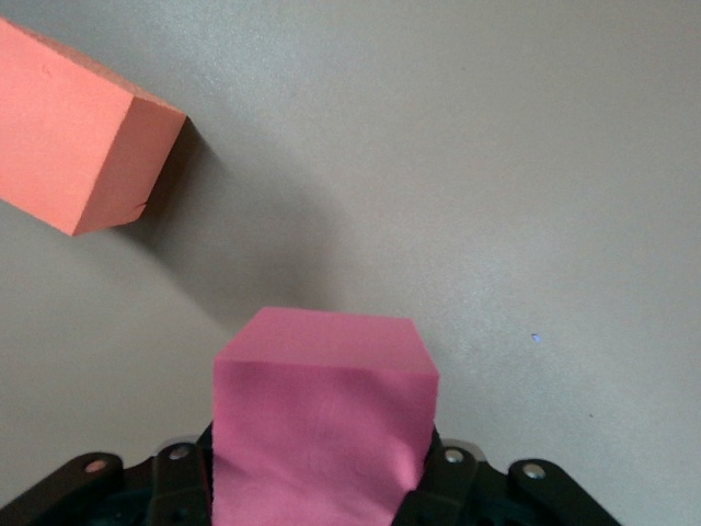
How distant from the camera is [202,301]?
0.24 metres

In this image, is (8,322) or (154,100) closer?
(154,100)

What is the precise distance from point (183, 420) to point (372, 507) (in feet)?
0.57

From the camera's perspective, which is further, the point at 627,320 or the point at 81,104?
the point at 627,320

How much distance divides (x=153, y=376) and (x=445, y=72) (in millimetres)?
233

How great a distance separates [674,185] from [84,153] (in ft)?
0.96

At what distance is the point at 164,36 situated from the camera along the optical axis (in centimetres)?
20.9

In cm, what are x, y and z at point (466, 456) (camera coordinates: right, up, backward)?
(3.0, -5.1, -11.4)

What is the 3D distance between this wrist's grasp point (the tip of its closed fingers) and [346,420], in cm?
5.8

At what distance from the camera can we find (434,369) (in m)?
0.11

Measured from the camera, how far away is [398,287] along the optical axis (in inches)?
9.46

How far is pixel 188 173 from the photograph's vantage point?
0.731 feet

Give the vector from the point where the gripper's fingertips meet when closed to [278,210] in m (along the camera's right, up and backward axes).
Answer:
(-0.030, 0.093, -0.064)

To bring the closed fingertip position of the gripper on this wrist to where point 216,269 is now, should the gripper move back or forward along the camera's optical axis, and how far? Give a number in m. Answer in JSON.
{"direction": "forward", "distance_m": 0.070}

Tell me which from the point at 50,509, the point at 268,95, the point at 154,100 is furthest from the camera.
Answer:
the point at 268,95

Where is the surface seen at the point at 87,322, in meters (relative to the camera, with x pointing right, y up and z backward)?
(-0.150, -0.031, -0.237)

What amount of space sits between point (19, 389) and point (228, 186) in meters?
0.17

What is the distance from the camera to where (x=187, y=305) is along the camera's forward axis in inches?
9.35

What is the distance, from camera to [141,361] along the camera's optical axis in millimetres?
243

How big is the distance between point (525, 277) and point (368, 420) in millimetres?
165

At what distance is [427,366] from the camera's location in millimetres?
116

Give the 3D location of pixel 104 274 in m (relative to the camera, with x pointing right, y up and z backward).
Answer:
(-0.137, -0.004, -0.232)

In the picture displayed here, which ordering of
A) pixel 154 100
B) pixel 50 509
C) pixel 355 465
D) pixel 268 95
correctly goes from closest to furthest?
pixel 50 509
pixel 355 465
pixel 154 100
pixel 268 95

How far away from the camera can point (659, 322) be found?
0.25m

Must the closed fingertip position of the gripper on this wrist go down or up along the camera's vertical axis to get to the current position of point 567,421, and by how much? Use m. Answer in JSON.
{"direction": "down", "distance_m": 0.033}

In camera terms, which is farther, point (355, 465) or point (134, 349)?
point (134, 349)

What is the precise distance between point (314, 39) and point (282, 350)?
0.17 meters
